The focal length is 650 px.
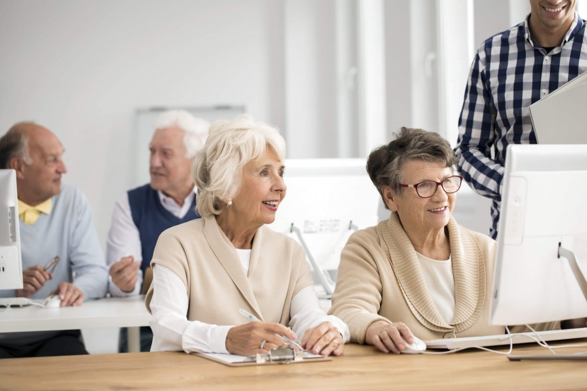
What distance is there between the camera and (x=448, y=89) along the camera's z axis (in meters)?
4.17

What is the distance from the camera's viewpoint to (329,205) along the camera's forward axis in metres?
2.65

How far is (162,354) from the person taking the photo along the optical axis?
161 centimetres

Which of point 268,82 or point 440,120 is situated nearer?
point 440,120

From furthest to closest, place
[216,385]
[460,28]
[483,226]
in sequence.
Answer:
[460,28] → [483,226] → [216,385]

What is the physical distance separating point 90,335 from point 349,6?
367 cm

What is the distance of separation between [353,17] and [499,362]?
15.6 ft

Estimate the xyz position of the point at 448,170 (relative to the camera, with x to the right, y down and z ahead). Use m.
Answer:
(0.46, -0.07, 1.96)

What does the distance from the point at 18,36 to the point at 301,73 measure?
2.52 m

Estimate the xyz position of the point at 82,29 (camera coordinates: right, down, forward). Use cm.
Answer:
(-188, -148, 582)

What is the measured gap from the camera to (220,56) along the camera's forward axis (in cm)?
593

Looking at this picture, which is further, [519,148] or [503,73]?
[503,73]

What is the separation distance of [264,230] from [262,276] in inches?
7.6

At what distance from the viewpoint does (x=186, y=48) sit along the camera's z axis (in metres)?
5.91

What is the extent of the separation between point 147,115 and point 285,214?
3.49 m

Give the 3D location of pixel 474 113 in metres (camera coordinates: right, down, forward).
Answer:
(0.69, -0.31, 2.48)

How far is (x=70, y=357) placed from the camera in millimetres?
1585

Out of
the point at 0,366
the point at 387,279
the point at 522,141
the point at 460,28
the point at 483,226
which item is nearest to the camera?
the point at 0,366

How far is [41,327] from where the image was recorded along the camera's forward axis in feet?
7.86

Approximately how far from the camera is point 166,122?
3861 mm

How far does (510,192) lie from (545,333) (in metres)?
0.49

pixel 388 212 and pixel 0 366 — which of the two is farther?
pixel 388 212

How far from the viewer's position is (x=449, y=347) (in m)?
1.55
